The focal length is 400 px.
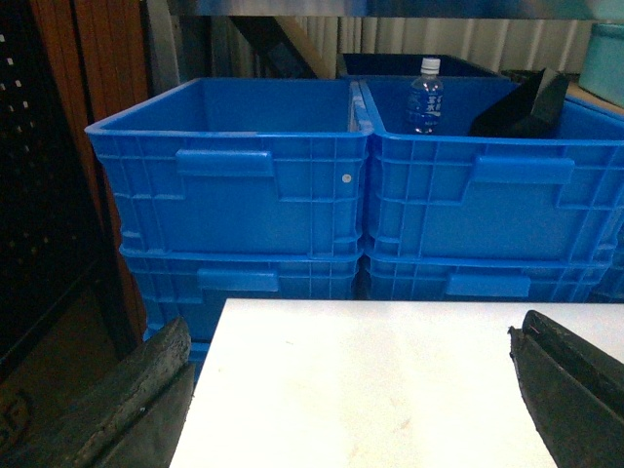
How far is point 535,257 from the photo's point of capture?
0.48m

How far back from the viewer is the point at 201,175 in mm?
434

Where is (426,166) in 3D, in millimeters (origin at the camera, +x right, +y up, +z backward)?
(117, 84, -426)

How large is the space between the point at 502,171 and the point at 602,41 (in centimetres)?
43.3

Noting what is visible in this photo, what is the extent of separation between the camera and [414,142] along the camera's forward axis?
41.0 centimetres

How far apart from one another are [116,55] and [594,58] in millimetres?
866

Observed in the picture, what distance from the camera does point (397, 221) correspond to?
467mm

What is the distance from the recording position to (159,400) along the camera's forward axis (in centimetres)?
8.1

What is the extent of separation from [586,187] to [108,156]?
53.0 cm

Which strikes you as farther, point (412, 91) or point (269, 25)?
point (269, 25)

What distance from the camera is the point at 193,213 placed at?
1.512 feet

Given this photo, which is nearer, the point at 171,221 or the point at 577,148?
the point at 577,148

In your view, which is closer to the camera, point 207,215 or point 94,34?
point 207,215

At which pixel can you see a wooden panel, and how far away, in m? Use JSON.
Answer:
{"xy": [87, 58], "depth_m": 0.760}

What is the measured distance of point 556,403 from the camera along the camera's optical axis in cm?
8.5

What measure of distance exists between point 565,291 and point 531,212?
0.14 m

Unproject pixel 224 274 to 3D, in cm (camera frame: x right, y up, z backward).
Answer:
(-11.7, -3.9, -49.1)

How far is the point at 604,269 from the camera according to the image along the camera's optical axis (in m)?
0.49

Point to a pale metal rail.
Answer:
(391, 7)
